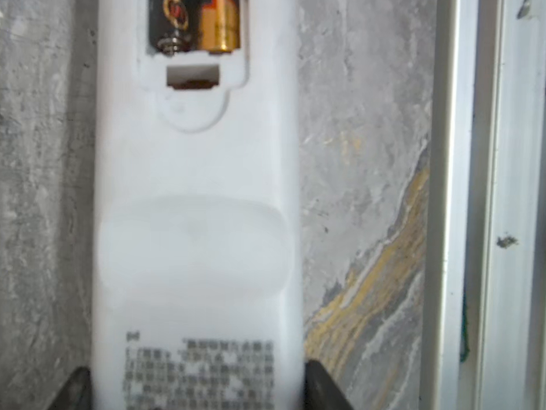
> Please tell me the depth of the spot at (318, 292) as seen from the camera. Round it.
14cm
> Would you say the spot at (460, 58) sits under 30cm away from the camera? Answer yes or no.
Yes
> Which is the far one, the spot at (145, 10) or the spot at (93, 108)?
The spot at (93, 108)
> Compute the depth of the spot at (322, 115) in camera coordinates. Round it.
13cm
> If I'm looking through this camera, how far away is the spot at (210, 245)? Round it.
8cm
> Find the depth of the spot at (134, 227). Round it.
8cm
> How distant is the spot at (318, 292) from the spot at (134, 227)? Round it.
8cm
